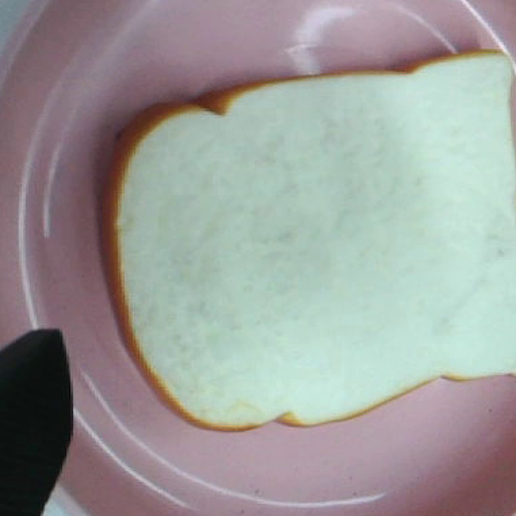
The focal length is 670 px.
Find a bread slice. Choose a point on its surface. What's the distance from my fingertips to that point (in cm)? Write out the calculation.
Where the fingertips would meet: at (295, 373), depth ≈ 12.1 cm
Bread slice: at (314, 248), depth ≈ 18.8 cm
Ahead = object depth - fingertip depth = 18.8 - 12.1 = 6.7 cm
Right of the fingertips ≈ 0.5 cm
Down from the fingertips ≈ -1.7 cm
Total distance = √(ahead² + right² + down²) = √(6.7² + 0.5² + (-1.7)²) = 6.9 cm
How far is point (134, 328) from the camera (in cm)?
17.5
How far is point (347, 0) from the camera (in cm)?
21.1
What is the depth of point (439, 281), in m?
0.206
